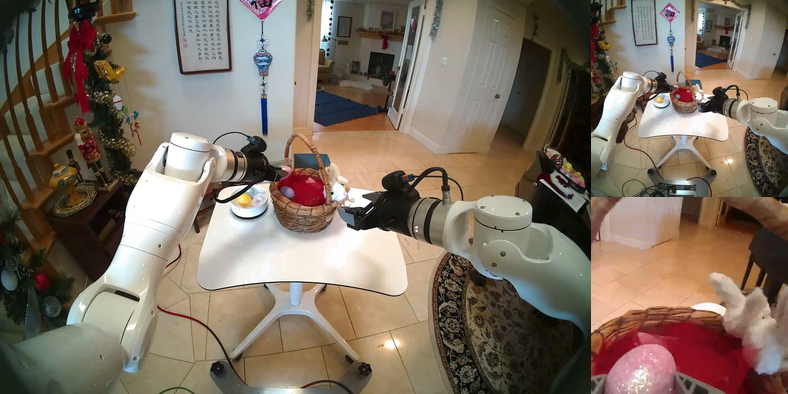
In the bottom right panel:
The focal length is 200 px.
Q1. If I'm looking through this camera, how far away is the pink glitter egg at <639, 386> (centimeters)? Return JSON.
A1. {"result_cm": 10.3}

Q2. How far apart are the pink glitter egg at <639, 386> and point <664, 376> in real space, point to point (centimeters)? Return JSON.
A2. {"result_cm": 1.7}

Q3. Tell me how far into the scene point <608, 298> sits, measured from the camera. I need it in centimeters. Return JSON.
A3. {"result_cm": 184.4}

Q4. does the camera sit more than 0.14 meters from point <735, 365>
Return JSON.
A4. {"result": true}

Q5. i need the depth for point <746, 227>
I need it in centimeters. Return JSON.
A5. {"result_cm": 534.9}

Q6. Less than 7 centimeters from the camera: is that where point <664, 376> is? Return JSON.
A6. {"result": false}

